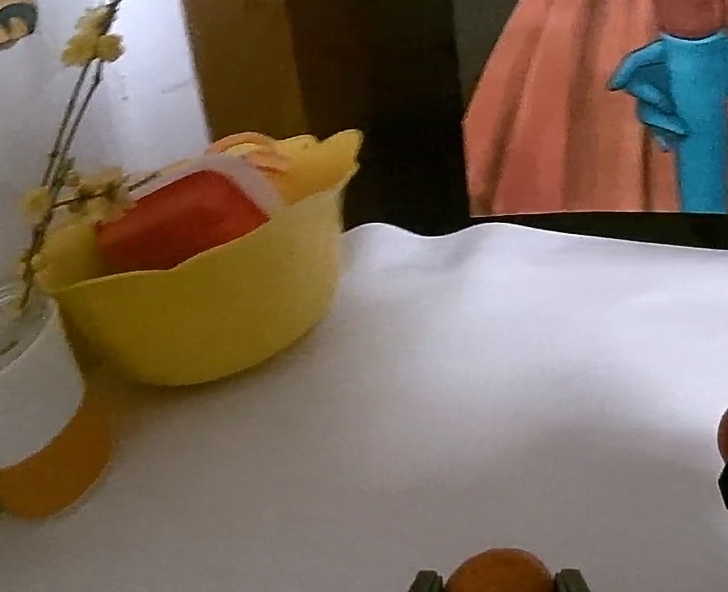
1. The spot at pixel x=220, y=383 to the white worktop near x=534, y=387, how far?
The distance is about 184mm.
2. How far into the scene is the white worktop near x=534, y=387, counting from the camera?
322mm from the camera.
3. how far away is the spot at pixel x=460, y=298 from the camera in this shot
408mm, roughly.
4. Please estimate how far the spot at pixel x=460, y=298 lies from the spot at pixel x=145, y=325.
199mm
